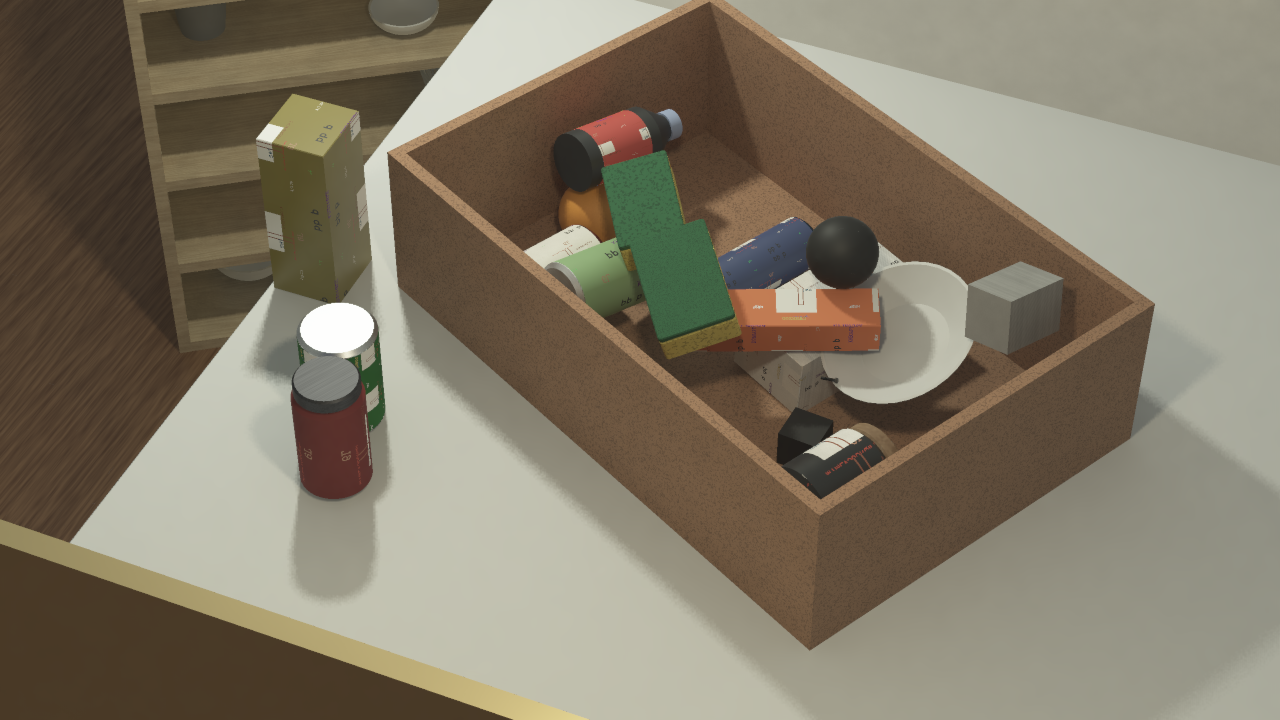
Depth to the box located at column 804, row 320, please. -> 8.0 feet
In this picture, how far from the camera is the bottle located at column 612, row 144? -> 8.5 feet
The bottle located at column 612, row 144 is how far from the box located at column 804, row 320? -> 0.9 feet
